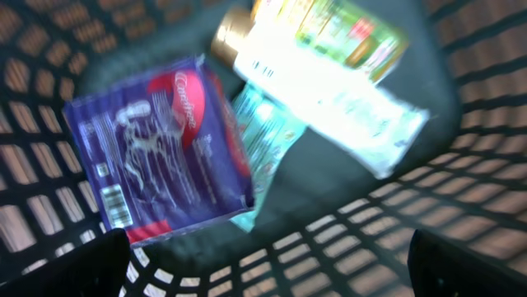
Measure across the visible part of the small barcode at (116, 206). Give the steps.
Actual size ≈ 1.7 cm
Endpoints: (106, 210), (126, 203)
Size in the image = √((126 - 106)² + (210 - 203)²) = 21 px
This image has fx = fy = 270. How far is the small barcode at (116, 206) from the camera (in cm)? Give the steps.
Distance from the camera = focal length × actual size / size in the image = 270 × 1.7 / 21 = 21.9 cm
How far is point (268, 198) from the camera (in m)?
0.280
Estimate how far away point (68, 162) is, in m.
0.215
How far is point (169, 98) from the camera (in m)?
0.202
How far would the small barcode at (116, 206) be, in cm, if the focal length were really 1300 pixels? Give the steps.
Distance from the camera = focal length × actual size / size in the image = 1300 × 1.7 / 21 = 105.2 cm
